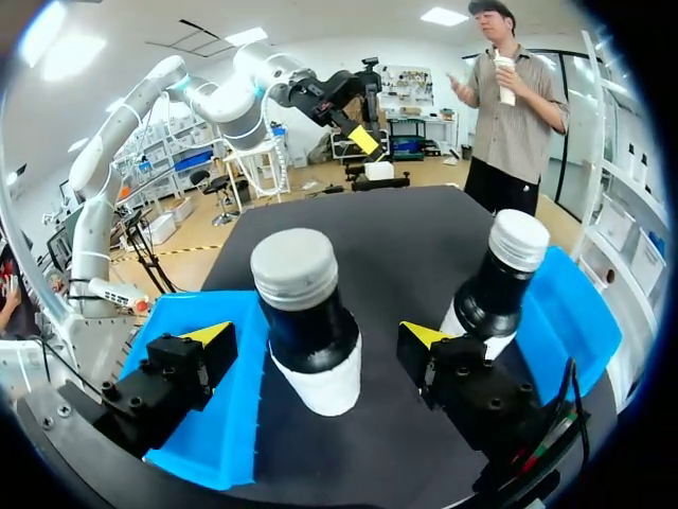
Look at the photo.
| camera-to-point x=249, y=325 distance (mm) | 216 |
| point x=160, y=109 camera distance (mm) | 2884 |
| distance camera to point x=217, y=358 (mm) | 93 |
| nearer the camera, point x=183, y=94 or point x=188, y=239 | point x=183, y=94 |
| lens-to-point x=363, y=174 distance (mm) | 2655 |
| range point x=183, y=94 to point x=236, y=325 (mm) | 632 |
